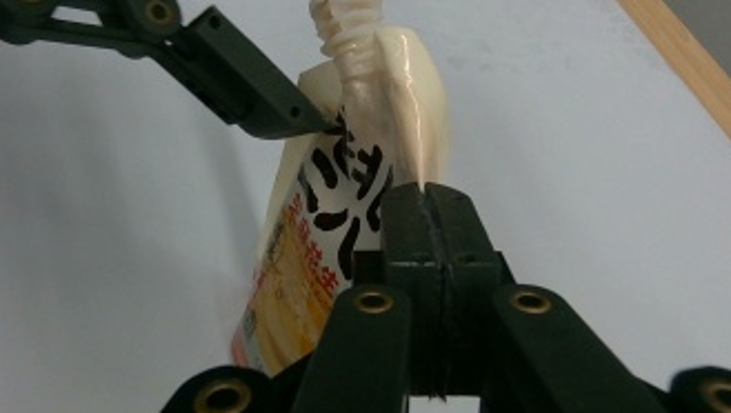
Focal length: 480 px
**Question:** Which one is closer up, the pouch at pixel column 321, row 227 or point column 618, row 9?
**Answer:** the pouch at pixel column 321, row 227

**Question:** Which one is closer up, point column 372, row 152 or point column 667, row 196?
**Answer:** point column 372, row 152

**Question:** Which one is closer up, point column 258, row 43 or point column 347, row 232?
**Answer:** point column 347, row 232

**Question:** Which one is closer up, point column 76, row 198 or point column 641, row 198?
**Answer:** point column 76, row 198

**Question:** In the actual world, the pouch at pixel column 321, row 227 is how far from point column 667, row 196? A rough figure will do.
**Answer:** 28 cm

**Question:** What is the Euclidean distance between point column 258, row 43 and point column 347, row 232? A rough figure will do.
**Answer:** 22 cm

